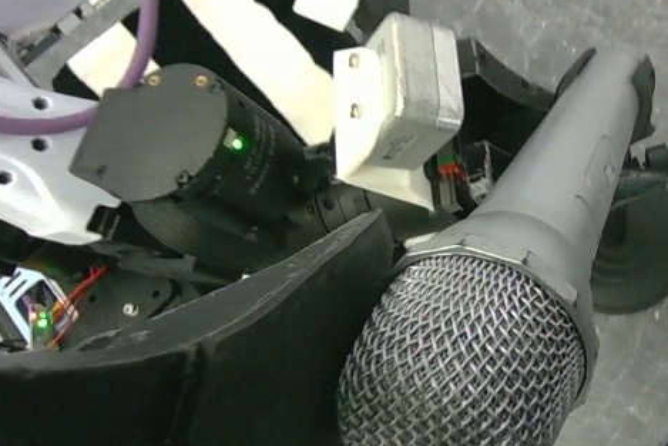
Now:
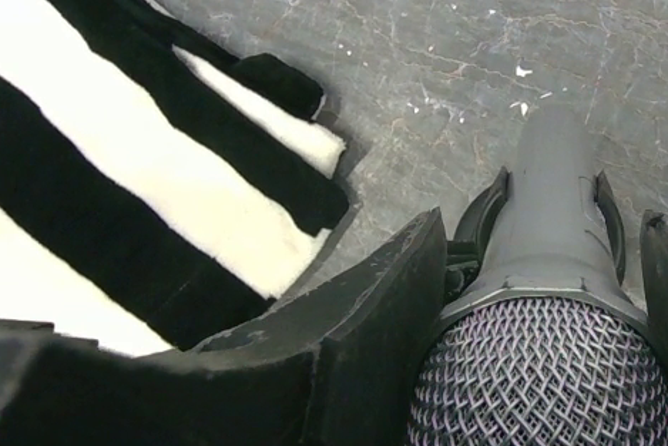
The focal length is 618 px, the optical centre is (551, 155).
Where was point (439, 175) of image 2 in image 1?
hidden
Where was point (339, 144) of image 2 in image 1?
hidden
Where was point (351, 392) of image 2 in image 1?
on the gripper
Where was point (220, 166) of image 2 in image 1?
hidden
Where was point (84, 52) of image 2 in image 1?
[309, 65]
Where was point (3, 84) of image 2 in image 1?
[251, 86]
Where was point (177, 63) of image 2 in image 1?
hidden
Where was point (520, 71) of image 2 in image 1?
hidden
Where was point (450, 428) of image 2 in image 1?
moved
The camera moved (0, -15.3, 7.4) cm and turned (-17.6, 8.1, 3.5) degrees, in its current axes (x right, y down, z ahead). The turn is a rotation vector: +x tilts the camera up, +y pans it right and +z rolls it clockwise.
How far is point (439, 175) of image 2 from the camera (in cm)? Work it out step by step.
In image 1: hidden, so can't triangulate
Depth ≈ 41.0 cm
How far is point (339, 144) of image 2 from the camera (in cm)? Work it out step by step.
In image 1: hidden, so can't triangulate
Depth ≈ 38.3 cm
